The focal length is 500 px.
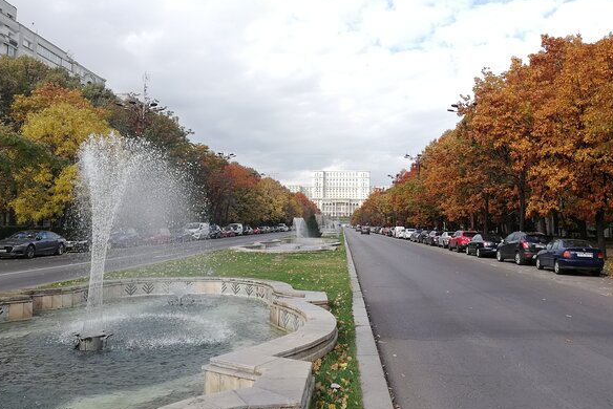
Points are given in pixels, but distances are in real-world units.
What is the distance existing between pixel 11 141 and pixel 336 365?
22635 millimetres

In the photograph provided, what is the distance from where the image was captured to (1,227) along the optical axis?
3113 centimetres

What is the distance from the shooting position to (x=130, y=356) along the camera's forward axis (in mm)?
6859

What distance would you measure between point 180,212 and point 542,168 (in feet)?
171

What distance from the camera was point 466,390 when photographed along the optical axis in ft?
17.7

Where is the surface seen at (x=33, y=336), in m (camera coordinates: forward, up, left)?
(7.99, -2.06, 4.28)

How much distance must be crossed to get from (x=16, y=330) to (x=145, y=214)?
144 ft

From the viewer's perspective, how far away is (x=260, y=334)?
834 centimetres

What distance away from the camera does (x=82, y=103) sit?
3672 centimetres

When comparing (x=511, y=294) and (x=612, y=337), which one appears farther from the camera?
(x=511, y=294)

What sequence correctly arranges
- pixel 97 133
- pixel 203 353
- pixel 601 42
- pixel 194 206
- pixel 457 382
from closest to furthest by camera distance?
1. pixel 457 382
2. pixel 203 353
3. pixel 601 42
4. pixel 97 133
5. pixel 194 206

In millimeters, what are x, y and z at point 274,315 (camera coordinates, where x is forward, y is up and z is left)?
(9278, -2041, 587)

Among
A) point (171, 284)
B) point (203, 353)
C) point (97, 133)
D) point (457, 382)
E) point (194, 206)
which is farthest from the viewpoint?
point (194, 206)

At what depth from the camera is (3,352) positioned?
6.98 m

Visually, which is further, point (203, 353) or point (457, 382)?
point (203, 353)

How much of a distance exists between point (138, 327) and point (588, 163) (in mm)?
19790

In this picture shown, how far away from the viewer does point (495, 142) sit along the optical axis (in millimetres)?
26061

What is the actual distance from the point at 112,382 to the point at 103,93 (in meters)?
54.1

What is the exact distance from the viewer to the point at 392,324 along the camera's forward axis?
905cm

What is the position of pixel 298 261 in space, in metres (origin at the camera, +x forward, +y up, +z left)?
(20.70, -2.36, 0.32)

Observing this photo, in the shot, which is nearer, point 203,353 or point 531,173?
point 203,353

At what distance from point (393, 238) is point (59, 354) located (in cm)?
6460

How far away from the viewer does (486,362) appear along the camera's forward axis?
6.49 metres
